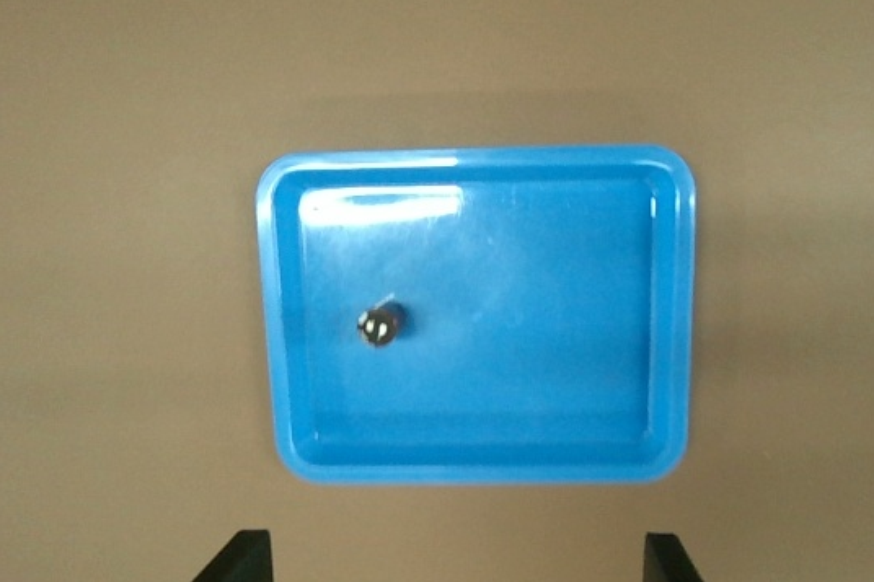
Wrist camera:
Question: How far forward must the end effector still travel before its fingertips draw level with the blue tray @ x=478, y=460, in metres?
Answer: 0.355 metres.

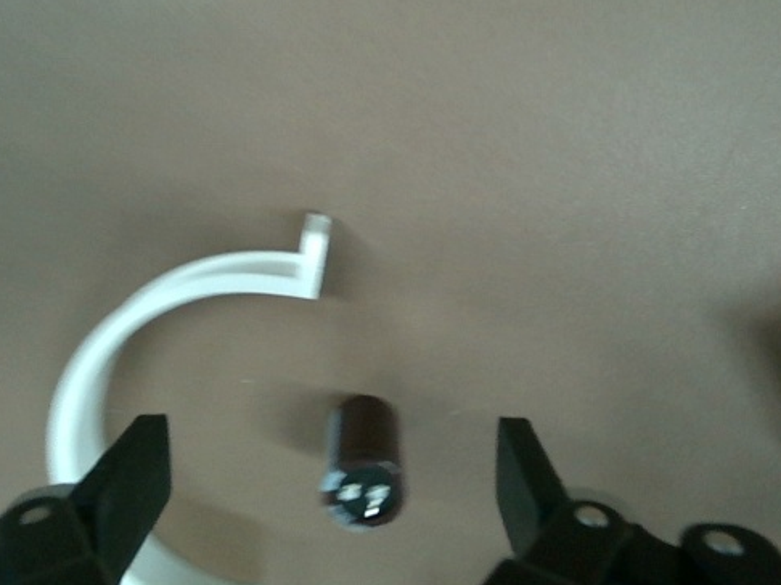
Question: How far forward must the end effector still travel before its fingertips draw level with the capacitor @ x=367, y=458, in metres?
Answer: 0.049 metres.

